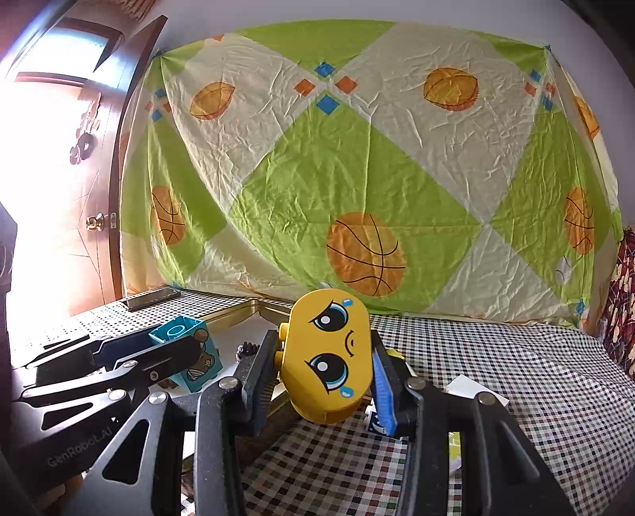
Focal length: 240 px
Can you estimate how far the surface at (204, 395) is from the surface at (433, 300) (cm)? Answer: 46.1
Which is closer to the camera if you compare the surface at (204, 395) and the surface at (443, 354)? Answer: surface at (204, 395)
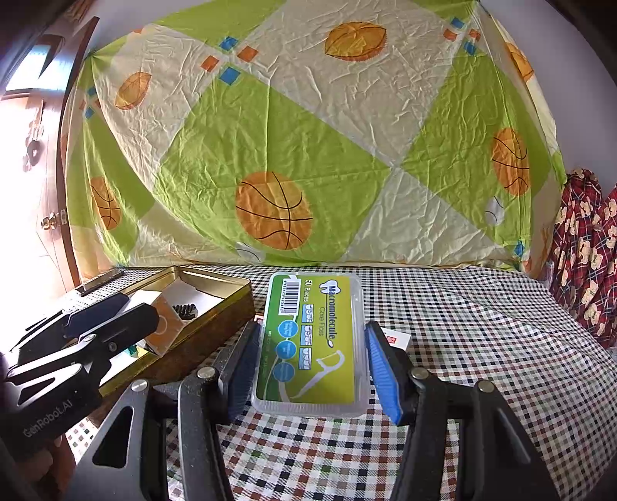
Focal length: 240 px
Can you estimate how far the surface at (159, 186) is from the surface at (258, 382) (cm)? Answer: 54.3
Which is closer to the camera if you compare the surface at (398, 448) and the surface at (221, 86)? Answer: surface at (398, 448)
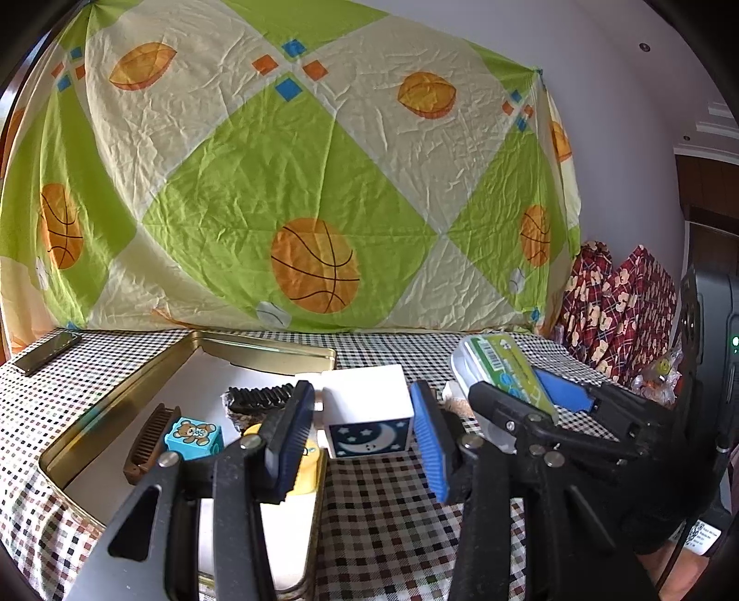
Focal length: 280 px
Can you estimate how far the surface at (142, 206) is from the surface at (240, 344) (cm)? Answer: 29.5
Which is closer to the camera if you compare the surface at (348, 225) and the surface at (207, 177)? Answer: surface at (207, 177)
